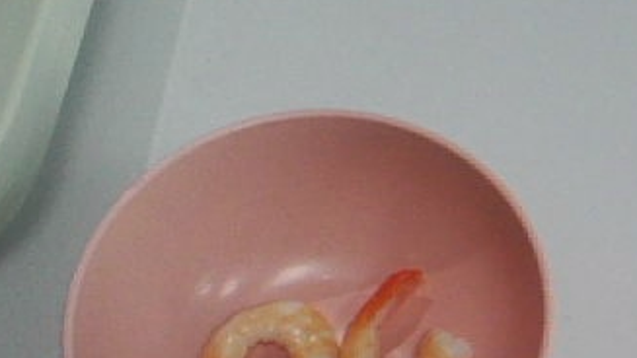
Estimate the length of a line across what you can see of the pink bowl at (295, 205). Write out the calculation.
Real size ≈ 13.2 cm
Edges: (65, 327), (548, 327)
Size in pixels = 548 - 65 = 483 px
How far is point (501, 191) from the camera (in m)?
0.28
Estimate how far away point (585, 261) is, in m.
0.34
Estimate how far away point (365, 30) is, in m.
0.39
